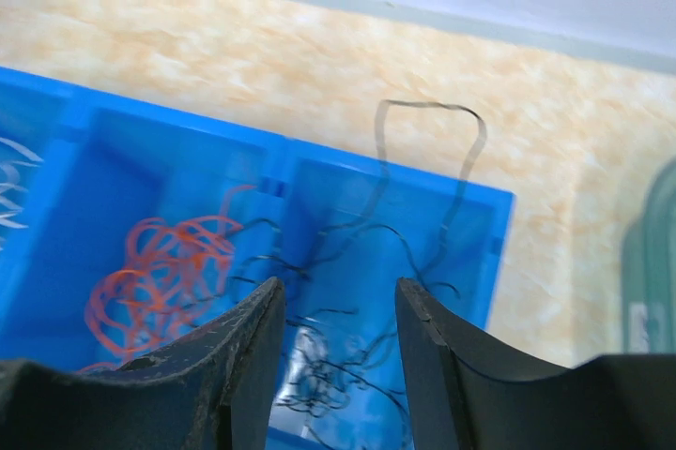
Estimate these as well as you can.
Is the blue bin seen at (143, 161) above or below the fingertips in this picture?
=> Above.
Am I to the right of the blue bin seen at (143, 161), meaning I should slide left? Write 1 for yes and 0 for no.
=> 1
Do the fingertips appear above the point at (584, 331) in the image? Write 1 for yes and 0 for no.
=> 1.
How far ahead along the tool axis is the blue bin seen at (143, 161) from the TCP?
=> 18.3cm.
